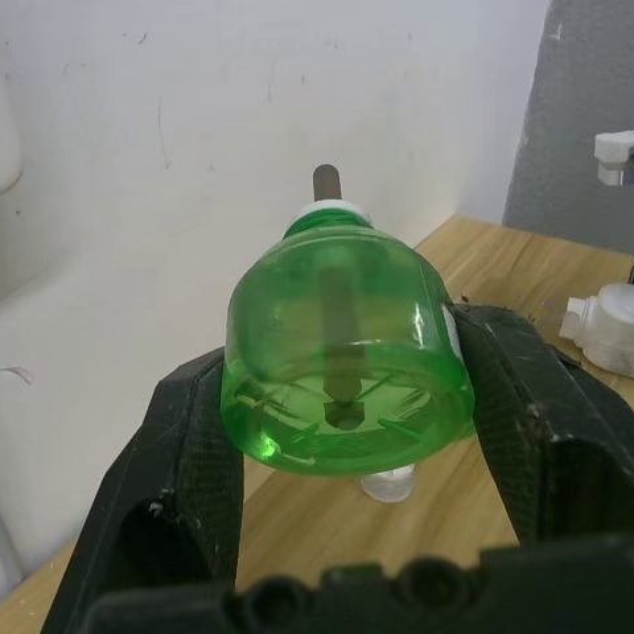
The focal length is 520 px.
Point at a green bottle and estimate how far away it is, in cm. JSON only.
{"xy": [346, 377], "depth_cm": 8.1}
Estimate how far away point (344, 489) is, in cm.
27.7
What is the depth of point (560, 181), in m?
0.703
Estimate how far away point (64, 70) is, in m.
0.190
